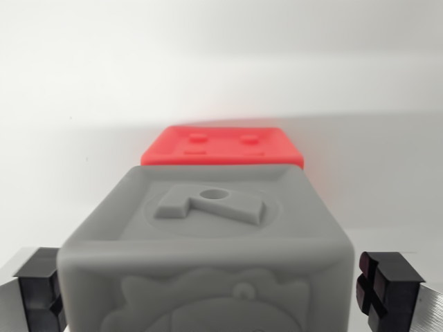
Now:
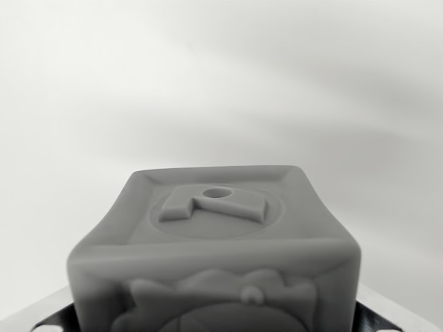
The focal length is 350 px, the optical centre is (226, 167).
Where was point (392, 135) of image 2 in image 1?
out of view
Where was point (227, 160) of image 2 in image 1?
out of view
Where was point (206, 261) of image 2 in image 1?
moved
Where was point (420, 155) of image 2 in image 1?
out of view
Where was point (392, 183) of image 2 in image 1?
out of view
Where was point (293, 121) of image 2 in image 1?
out of view
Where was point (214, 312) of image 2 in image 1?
moved
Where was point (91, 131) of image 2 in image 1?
out of view
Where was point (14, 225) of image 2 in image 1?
out of view
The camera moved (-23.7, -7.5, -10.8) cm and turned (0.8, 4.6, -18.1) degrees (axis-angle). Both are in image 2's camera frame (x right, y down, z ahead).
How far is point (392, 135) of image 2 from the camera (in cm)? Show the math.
In image 1: out of view, so can't triangulate
Depth: about 24.8 cm
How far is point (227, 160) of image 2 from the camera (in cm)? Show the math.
In image 1: out of view, so can't triangulate
Depth: about 25.4 cm
